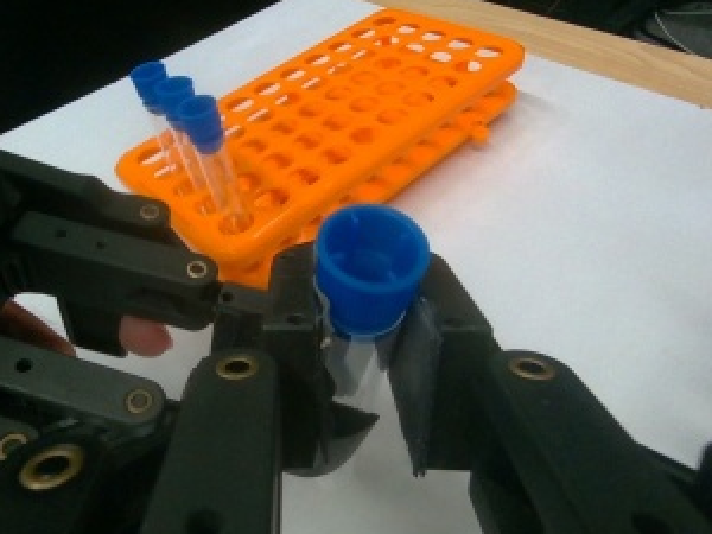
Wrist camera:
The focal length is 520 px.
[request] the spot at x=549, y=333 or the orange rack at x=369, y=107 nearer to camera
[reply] The spot at x=549, y=333
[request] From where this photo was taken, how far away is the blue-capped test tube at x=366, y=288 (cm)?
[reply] 8.2 centimetres
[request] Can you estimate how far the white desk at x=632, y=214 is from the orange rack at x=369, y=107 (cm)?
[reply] 15.8 centimetres
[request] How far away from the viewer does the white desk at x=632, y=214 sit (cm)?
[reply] 29.6 centimetres
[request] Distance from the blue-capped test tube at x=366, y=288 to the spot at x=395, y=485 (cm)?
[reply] 15.3 centimetres
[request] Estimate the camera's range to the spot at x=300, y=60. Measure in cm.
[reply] 35.1 centimetres
